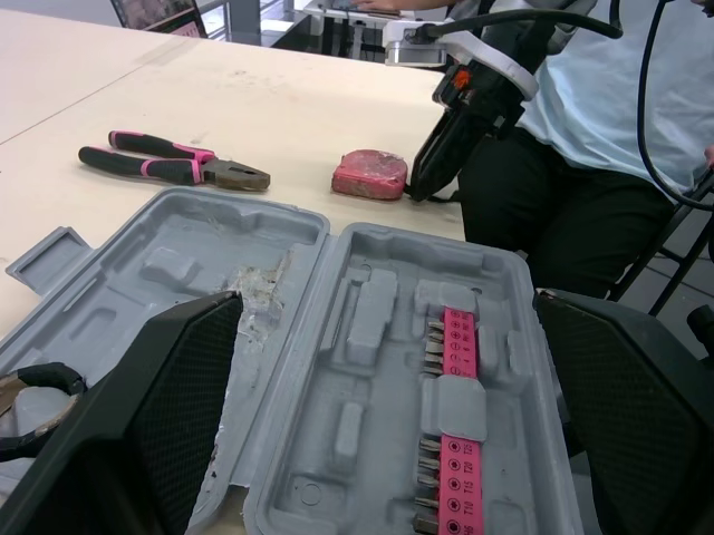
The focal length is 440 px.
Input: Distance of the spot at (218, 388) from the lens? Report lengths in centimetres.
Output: Around 8.5cm
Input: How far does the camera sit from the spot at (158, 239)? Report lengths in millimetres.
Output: Around 278mm
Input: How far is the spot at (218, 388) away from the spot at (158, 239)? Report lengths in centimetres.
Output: Around 22.0cm
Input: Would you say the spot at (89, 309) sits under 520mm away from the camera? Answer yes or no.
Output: Yes
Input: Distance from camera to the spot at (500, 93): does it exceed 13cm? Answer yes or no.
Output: Yes
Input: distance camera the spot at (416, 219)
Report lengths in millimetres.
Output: Around 348mm
